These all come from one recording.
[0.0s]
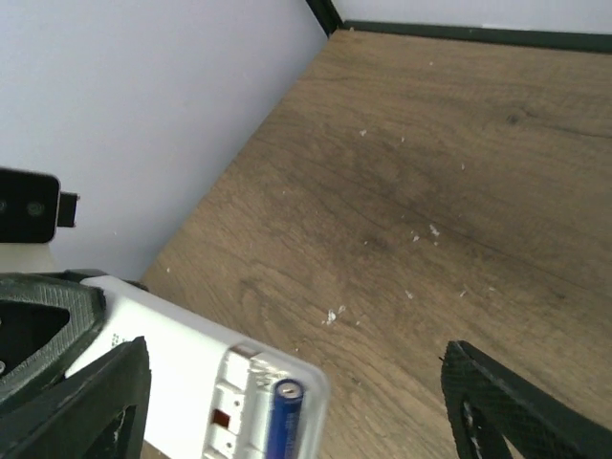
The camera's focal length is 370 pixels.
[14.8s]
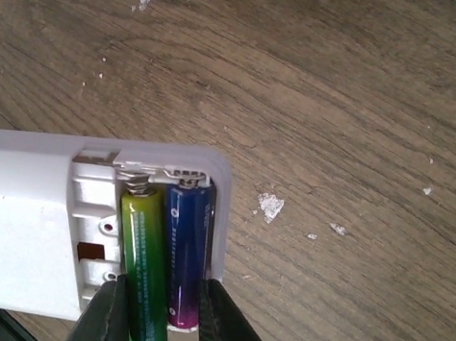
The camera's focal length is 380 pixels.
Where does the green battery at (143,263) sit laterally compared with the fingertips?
0.9 cm to the left
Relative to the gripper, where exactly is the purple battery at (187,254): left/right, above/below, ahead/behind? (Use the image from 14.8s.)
0.2 cm to the right, 1.5 cm up, 0.1 cm forward
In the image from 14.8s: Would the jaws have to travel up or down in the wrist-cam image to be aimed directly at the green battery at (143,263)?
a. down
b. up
b
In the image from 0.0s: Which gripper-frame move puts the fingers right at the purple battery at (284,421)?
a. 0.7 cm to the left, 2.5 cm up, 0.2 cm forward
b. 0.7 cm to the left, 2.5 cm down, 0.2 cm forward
b
